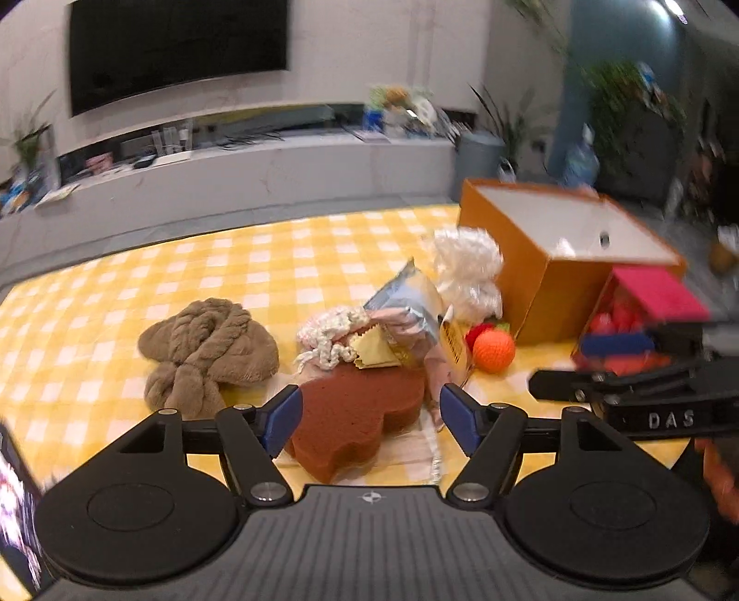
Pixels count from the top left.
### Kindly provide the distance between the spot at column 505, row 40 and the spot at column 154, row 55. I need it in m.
Best guess: 1.940 meters.

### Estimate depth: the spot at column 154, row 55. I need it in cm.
Around 102.1 centimeters.

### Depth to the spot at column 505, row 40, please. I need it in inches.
About 59.7 inches.

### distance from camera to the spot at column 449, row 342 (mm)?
Close to 279 millimeters.

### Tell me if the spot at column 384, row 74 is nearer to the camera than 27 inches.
No.

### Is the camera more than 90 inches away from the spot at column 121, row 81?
No.

